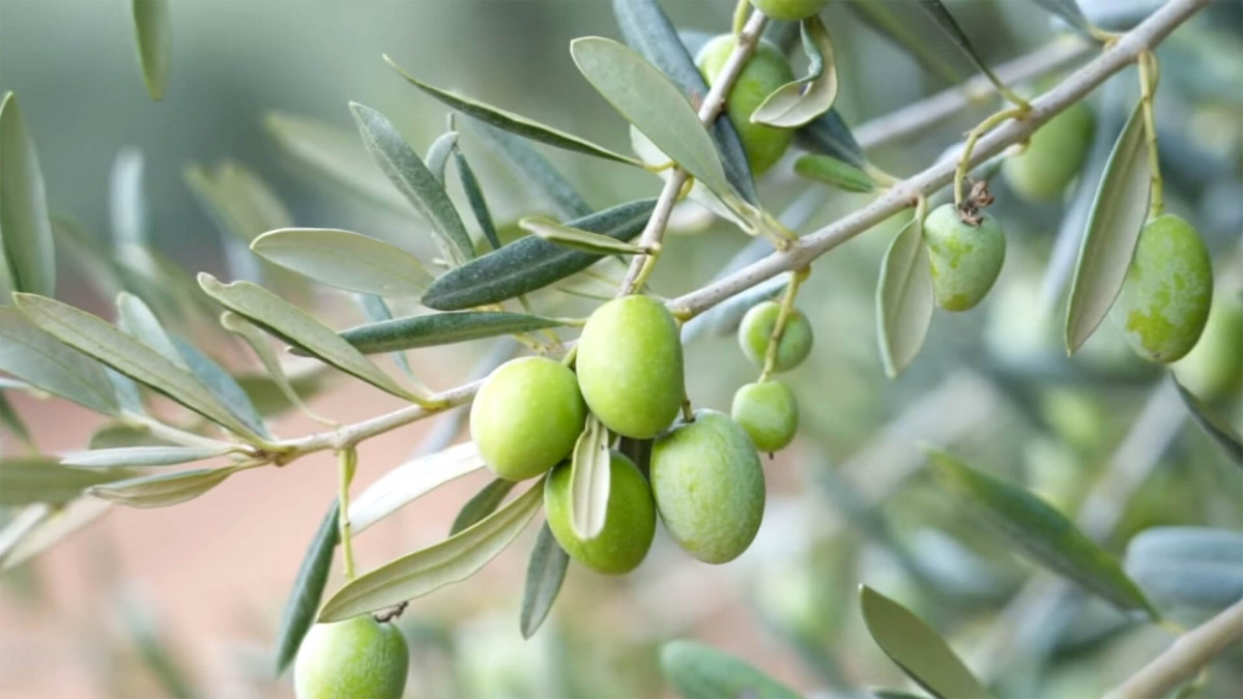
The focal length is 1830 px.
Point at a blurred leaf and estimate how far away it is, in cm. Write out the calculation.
Location: (1110, 231)
Edges: (1073, 351), (1137, 105)
Apparent size = √((1137 - 1073)² + (351 - 105)²) = 254 px
True size ≈ 4.0 cm
Depth = focal length × true size / apparent size = 1830 × 4.0 / 254 = 28.8 cm
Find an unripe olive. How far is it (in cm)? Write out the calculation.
Location: (709, 487)
Edges: (696, 410), (722, 562)
Apparent size = √((722 - 696)² + (562 - 410)²) = 154 px
True size ≈ 2.2 cm
Depth = focal length × true size / apparent size = 1830 × 2.2 / 154 = 26.1 cm
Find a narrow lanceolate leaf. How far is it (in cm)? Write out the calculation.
Location: (514, 121)
Edges: (384, 59), (640, 166)
Apparent size = √((640 - 384)² + (166 - 59)²) = 277 px
True size ≈ 4.4 cm
Depth = focal length × true size / apparent size = 1830 × 4.4 / 277 = 29.1 cm
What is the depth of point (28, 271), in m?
0.327
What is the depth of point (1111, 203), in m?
0.293
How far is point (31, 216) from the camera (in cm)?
32.6
